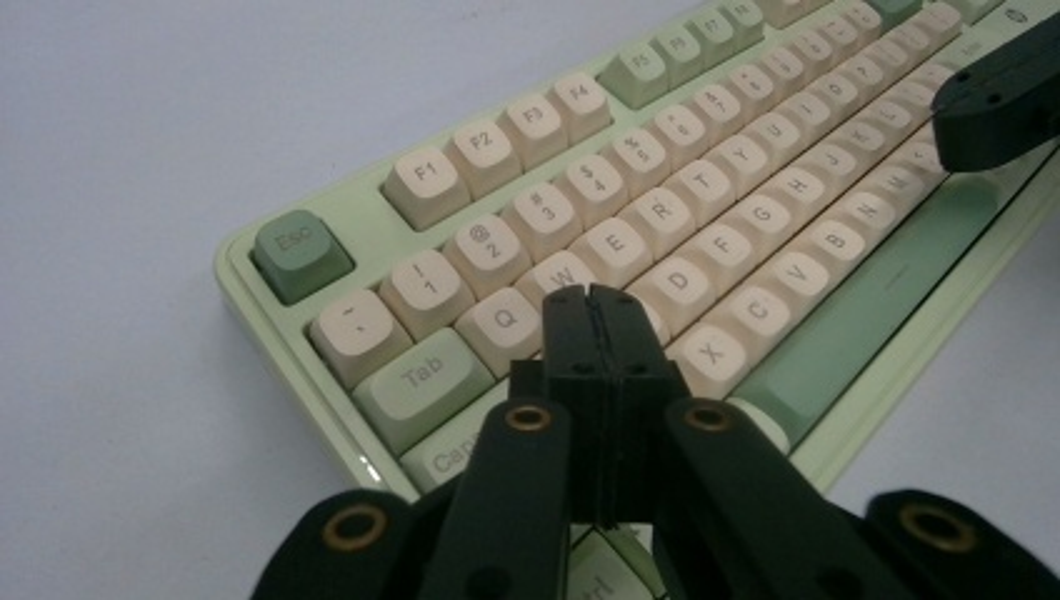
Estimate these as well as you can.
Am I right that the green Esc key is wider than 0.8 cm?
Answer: yes
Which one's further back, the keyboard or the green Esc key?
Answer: the keyboard
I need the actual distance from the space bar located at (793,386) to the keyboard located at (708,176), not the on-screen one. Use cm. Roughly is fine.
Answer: 7 cm
